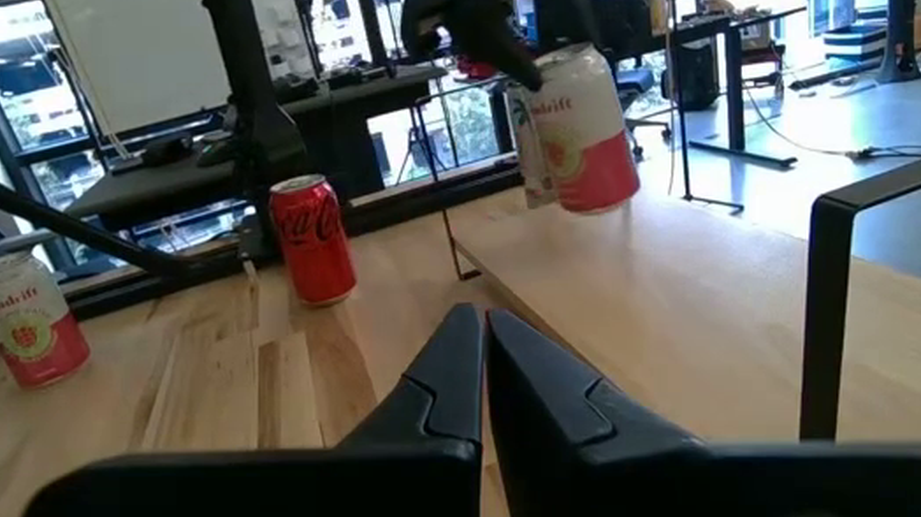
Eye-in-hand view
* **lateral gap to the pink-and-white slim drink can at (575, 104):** Right 3.6 in
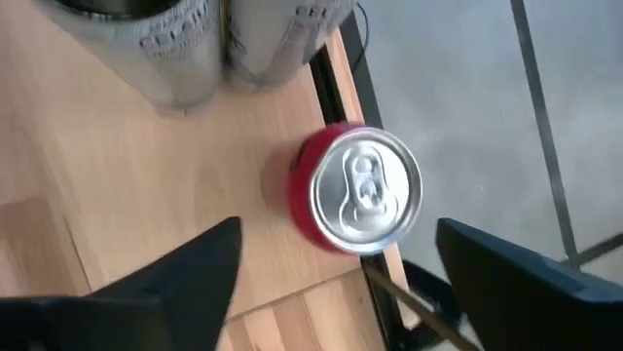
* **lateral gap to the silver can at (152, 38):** Left 2.4 in
